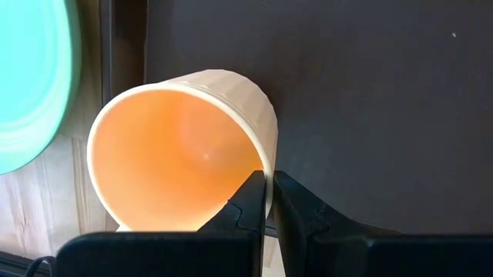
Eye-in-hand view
The lateral offset of the pale orange plastic cup near (185, 150) from the gripper fingertips is 51 millimetres left.
The distance from the camera to the pale orange plastic cup near (185, 150) is 163 millimetres.
